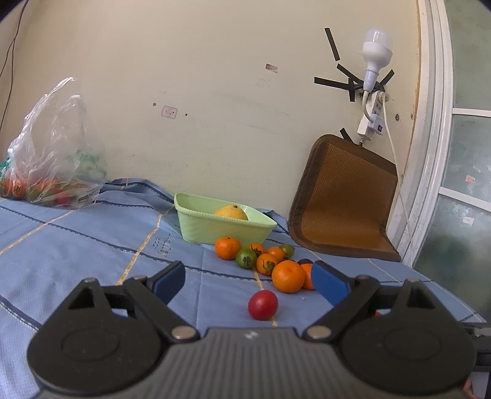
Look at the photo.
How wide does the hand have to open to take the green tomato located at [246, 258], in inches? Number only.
1.1

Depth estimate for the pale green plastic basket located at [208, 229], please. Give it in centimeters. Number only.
33.6

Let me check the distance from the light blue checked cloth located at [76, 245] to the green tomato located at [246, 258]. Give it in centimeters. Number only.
22.2

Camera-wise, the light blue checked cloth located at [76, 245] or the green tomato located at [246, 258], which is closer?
light blue checked cloth

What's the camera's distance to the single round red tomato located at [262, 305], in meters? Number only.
0.201

